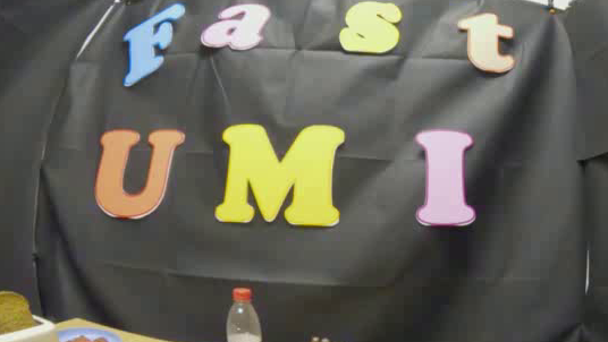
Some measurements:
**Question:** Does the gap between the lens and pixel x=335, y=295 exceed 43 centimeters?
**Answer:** Yes.

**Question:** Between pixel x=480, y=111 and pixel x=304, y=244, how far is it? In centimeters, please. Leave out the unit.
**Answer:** 68

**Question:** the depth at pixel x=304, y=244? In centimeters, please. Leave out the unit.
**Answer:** 99

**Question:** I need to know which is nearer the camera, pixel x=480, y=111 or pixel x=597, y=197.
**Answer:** pixel x=597, y=197

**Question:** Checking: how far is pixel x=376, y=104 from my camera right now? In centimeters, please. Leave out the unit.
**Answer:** 107

